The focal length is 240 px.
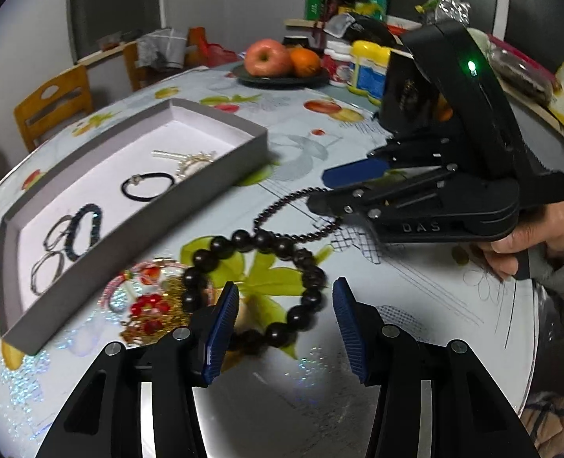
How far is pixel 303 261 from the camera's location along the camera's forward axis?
5.85 inches

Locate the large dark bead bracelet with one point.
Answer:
[255,281]

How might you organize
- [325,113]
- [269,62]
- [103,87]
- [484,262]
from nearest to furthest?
[484,262], [325,113], [269,62], [103,87]

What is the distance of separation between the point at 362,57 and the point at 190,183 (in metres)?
0.390

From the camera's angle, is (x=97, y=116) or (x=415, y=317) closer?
(x=415, y=317)

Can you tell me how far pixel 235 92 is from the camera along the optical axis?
0.391m

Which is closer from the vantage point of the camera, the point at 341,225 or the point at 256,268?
the point at 256,268

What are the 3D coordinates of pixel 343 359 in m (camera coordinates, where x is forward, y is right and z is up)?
(0.118, 0.034, -0.073)

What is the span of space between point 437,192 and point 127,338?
7.31 inches

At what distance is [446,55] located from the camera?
5.9 cm

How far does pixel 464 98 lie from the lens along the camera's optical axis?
0.223 feet

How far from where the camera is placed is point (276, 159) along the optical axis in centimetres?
24.0

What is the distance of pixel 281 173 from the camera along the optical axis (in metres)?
0.224

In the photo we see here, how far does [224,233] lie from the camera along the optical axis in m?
0.176

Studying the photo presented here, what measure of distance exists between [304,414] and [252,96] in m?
0.431

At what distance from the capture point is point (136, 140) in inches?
10.64

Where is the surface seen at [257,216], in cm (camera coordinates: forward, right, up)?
(18.7, -1.9, 0.9)

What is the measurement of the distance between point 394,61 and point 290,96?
19.4 centimetres
